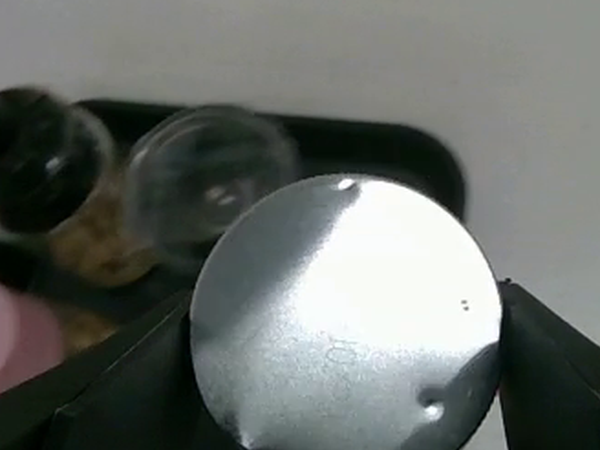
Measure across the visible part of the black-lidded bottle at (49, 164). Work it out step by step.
Actual size ~ 5.8 cm
Endpoints: (10, 233), (81, 110)
Size in the image = sqrt((81 - 10)**2 + (233 - 110)**2) = 142 px
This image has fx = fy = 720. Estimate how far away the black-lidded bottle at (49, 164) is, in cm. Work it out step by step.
Distance from the camera = focal length * actual size / size in the image = 720 * 5.8 / 142 = 29.4 cm
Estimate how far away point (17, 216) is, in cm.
28.7
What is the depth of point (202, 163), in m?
0.247
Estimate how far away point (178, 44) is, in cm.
42.9
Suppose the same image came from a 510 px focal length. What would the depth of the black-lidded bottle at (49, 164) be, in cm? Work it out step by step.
Distance from the camera = focal length * actual size / size in the image = 510 * 5.8 / 142 = 20.8 cm
